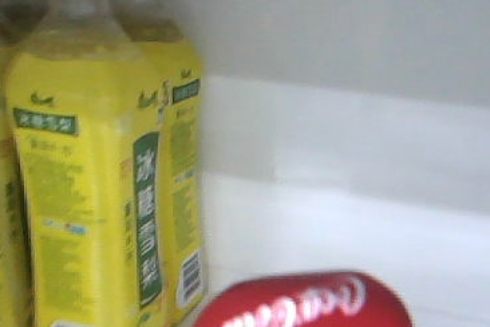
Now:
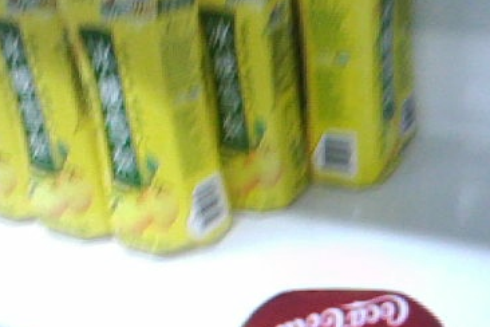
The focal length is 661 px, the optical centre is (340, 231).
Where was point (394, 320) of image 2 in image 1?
moved
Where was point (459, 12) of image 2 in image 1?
[257, 156]
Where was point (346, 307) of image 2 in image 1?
moved
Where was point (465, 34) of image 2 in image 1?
[264, 181]
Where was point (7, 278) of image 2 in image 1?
out of view
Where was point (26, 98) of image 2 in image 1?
out of view
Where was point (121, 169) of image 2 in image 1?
out of view
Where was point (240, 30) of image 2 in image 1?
out of view
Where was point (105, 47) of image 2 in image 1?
out of view
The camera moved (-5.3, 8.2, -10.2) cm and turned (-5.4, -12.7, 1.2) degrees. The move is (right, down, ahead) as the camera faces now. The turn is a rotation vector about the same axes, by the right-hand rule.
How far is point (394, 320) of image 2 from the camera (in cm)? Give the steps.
In image 1: it moved, so can't triangulate
Depth ≈ 9.3 cm
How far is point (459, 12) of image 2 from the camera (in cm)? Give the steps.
In image 1: (257, 156)
Lens distortion: small
Corrected for the turn = (257, 156) rotated by (5.4, 12.7, -1.2) degrees = (402, 92)
Parallax in y = 92 − 12 = 80 px
Pixels from centre = 92 − 231 = -139 px
Depth = (focal length × move down − pixels from centre × move ahead) ÷ parallax = (661 × 8.2 − (-139) × (-10.2)) ÷ 80 = (5420.2 − 1417.8) ÷ 80 = 4002.4 ÷ 80 = 50.0 cm
